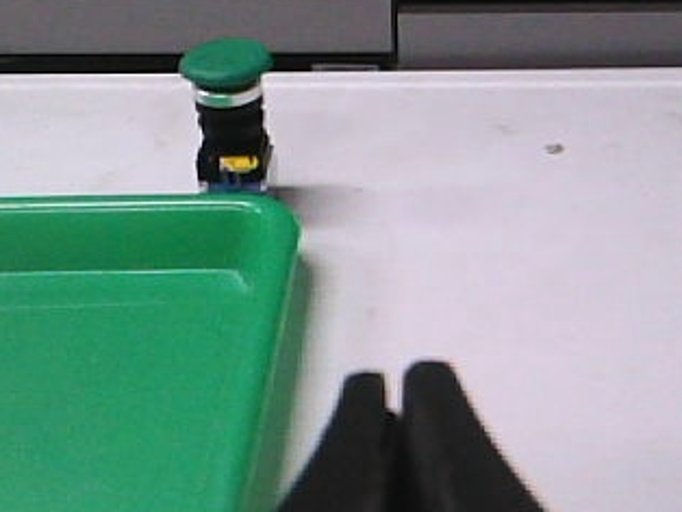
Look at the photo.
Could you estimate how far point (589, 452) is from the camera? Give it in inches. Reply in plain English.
From where the picture was taken, point (589, 452) is about 13.9 inches away.
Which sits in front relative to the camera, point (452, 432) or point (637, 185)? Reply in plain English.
Of point (452, 432) and point (637, 185), nearest the camera position is point (452, 432).
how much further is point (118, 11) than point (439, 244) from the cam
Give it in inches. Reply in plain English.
Relative to the camera, point (118, 11) is deeper than point (439, 244) by 5.9 inches.
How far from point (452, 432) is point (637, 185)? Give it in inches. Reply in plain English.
A string stretched from point (637, 185) to point (452, 432) would measure 16.2 inches.
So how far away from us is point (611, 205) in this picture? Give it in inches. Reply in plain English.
From where the picture was taken, point (611, 205) is about 18.6 inches away.
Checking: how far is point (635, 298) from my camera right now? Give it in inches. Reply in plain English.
The range from the camera to point (635, 298) is 16.5 inches.
